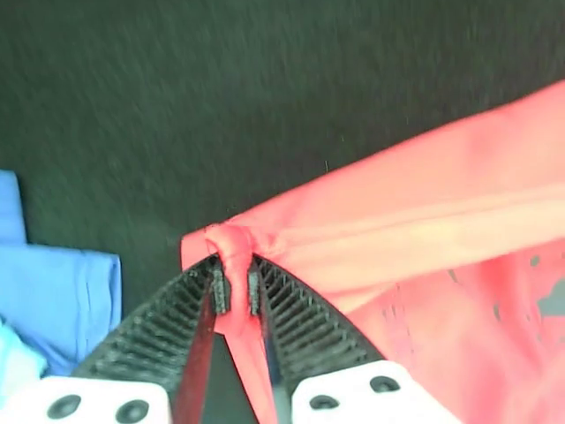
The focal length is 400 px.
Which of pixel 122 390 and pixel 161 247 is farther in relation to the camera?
pixel 161 247

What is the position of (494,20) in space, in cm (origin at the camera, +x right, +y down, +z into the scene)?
(9.4, -7.9, 17.0)

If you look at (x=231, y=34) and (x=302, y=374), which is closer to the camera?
(x=302, y=374)

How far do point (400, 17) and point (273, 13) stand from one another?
5.5cm

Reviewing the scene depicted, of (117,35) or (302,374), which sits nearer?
(302,374)

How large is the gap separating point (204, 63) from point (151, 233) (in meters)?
0.083

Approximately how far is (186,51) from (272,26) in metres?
0.039

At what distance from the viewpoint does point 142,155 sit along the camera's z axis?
0.618ft

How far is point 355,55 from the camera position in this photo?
0.577ft

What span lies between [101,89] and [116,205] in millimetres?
54

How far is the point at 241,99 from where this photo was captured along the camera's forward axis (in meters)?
0.182

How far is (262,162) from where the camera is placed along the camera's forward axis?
18.6 cm

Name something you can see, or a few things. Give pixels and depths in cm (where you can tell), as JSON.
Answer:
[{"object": "blue sleeve", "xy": [53, 291], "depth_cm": 19.8}, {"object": "red shirt", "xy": [424, 221]}]

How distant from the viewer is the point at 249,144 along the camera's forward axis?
0.606 ft

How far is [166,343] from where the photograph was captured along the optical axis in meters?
0.090

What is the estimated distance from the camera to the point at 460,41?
172 mm

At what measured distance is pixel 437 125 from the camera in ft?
0.584

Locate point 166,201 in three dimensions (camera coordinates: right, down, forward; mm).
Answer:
(-51, -2, 191)
